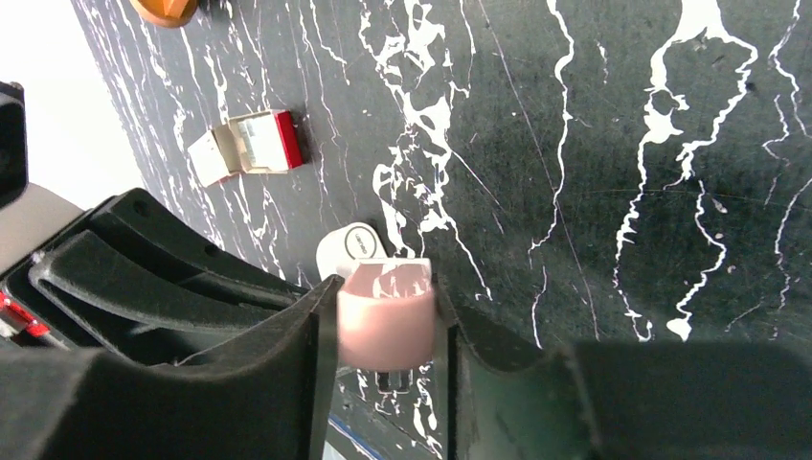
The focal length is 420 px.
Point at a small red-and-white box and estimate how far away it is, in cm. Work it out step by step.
Location: (249, 146)
Endpoints: (238, 117), (248, 172)
Size in pixels = √((248 - 238)² + (172 - 117)²) = 56 px
Real size ≈ 4.1 cm
Depth = focal length · real size / size in pixels = 420 · 4.1 / 56 = 30.7 cm
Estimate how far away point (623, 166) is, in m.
0.136
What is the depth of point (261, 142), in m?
0.291
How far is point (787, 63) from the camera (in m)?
0.100
